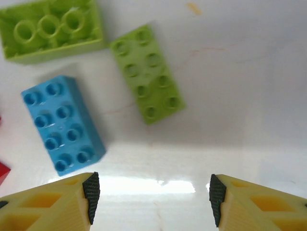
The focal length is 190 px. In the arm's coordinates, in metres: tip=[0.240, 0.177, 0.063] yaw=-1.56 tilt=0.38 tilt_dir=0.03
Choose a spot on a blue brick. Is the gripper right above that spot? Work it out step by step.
Blue brick: at (63, 124)
Going straight down, the gripper lands at: (155, 153)
Error right in the picture ≈ -0.062 m
Error up in the picture ≈ 0.025 m
Picture right, in the arm's axes = (cos(yaw), sin(yaw)) = (cos(-1.56), sin(-1.56)) = (0.011, -1.000)
Picture up, in the arm's axes = (-sin(yaw), cos(yaw)) = (1.000, 0.011)
Move = error right × picture right + error up × picture up = -0.062 × (0.011, -1.000) + 0.025 × (1.000, 0.011) = (0.024, 0.062) m
Goal = tip + move = (0.240, 0.177) + (0.024, 0.062) = (0.264, 0.239) m
Length of the move = √(0.024² + 0.062²) = 0.066 m
Lined up (within 0.02 m)? 0.066 ≥ 0.02, so no
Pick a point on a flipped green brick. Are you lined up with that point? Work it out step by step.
Flipped green brick: at (50, 30)
Going straight down, the gripper lands at: (155, 153)
Error right in the picture ≈ -0.068 m
Error up in the picture ≈ 0.086 m
Picture right, in the arm's axes = (cos(yaw), sin(yaw)) = (cos(-1.56), sin(-1.56)) = (0.011, -1.000)
Picture up, in the arm's axes = (-sin(yaw), cos(yaw)) = (1.000, 0.011)
Move = error right × picture right + error up × picture up = -0.068 × (0.011, -1.000) + 0.086 × (1.000, 0.011) = (0.085, 0.069) m
Goal = tip + move = (0.240, 0.177) + (0.085, 0.069) = (0.325, 0.246) m
Length of the move = √(0.085² + 0.069²) = 0.109 m
Lined up (within 0.02 m)? 0.109 ≥ 0.02, so no
